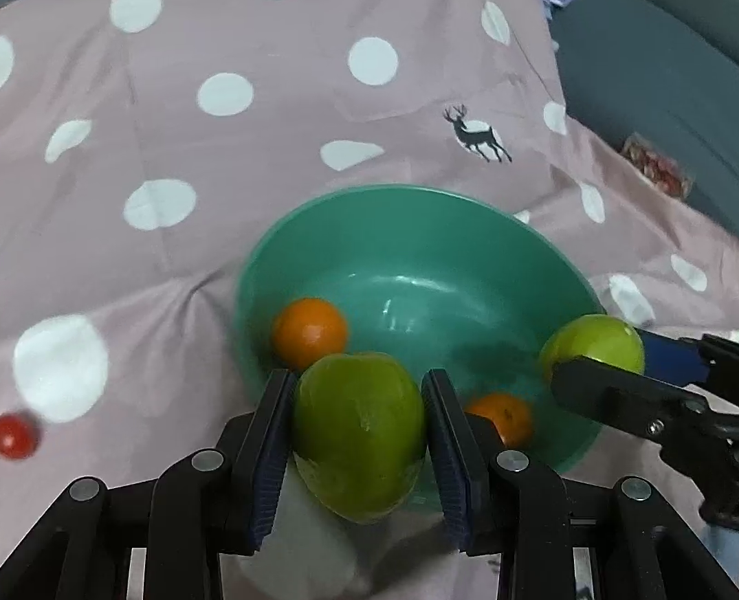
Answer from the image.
Operator: Tell me the distance between the pink dotted cloth located at 157,75 and the green bowl located at 433,220. (in metres) Number only.
Robot: 0.392
Operator: Has the pink dotted cloth located at 157,75 got more than 0.72m of space between it and the camera?
Robot: No.
Operator: Please identify which of the green bowl located at 433,220 and pixel 484,461 is nearest the camera.
Robot: pixel 484,461
Operator: At what distance from the camera does the green fruit located at 357,436 appear in metres? Number only.
Robot: 0.095
Operator: So how far away from us is pixel 195,82 in this picture in metres? Number only.
Robot: 0.437
